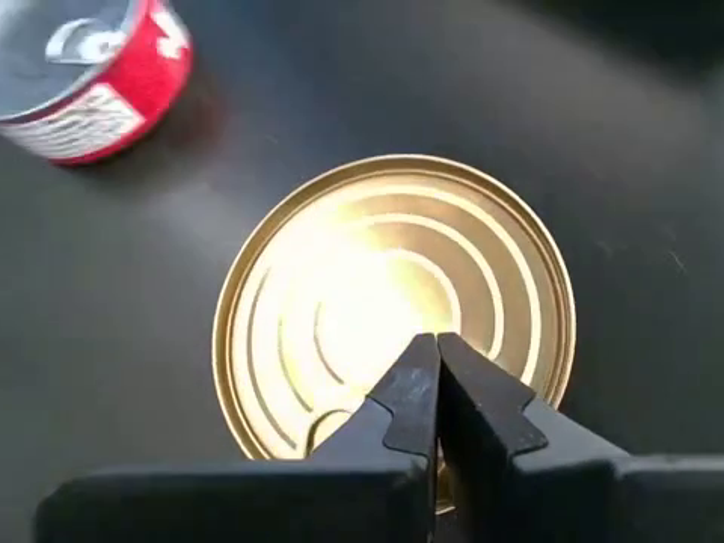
The camera sees the point at (x=300, y=270) at a depth of 5.6 inches.
The distance from the camera to the point at (x=649, y=319) comes out to 5.0 inches.
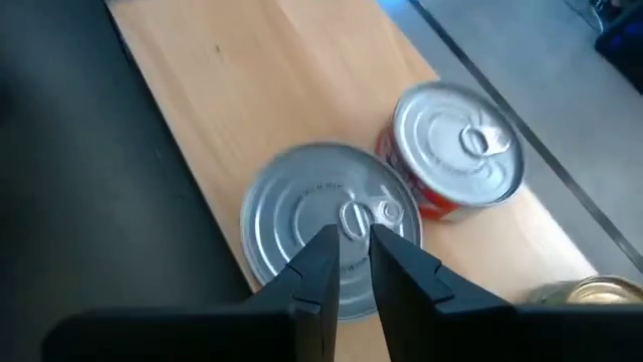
The camera sees the red-sided tin @ (x=457, y=146) at a depth of 7.3 inches.
The distance from the camera to the point at (x=515, y=101) comes out to 63.4 inches.
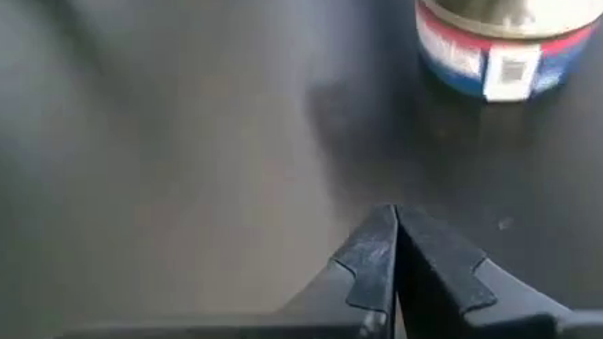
The camera sees the tin @ (x=515, y=8) at a depth of 6.6 inches.
The distance from the camera to the point at (x=357, y=185) comes out to 7.4 inches.
